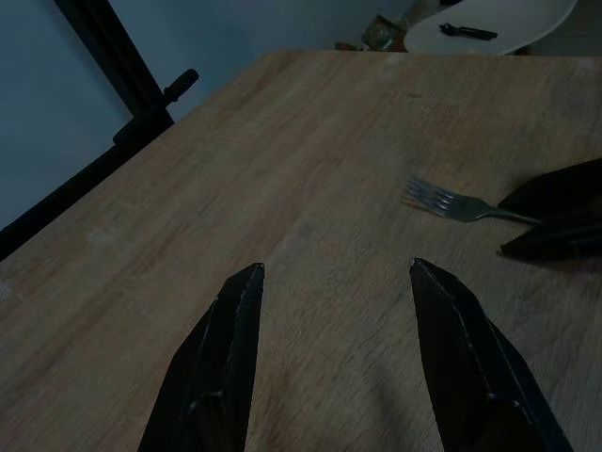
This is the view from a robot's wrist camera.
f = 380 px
The vector from the surface at [189, 416] to the surface at [532, 151] has a length of 0.314 meters.
From where the picture was taken, the surface at [299, 69] is about 0.490 meters away.
From the surface at [88, 47] to the surface at [274, 199] it is 0.599 meters.
The z-distance from the camera to the surface at [274, 199] is 0.327 meters.
The depth of the surface at [471, 89] is 0.369 meters.
From the lens, the surface at [189, 416] is about 0.062 meters away.
In this image, the depth of the surface at [125, 137] is roughly 0.747 meters.
